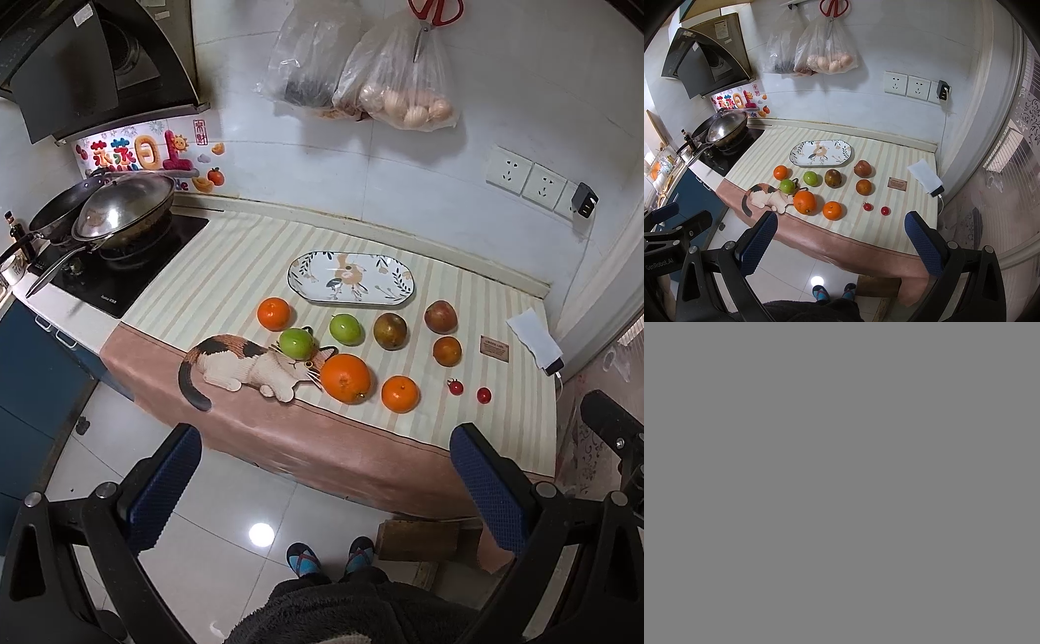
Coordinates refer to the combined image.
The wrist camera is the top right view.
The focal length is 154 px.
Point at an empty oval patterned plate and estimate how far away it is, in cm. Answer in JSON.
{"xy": [802, 161], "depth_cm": 65.7}
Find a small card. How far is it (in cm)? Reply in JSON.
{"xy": [896, 184], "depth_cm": 55.1}
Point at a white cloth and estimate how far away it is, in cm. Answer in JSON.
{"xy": [926, 177], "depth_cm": 53.9}
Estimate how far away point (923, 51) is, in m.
0.349
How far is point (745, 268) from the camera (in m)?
0.062
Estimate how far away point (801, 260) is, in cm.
104.0
